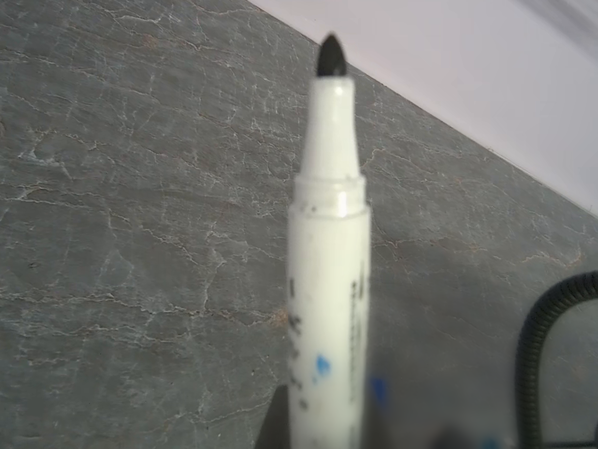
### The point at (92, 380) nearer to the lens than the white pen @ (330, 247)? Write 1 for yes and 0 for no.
0

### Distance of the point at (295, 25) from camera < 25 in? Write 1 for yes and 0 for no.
1

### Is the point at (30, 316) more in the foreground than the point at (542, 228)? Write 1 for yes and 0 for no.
1

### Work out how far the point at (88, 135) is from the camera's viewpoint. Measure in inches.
11 in.

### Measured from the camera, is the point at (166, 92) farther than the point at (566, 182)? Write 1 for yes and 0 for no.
0

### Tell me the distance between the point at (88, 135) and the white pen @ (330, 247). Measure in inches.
12 in.

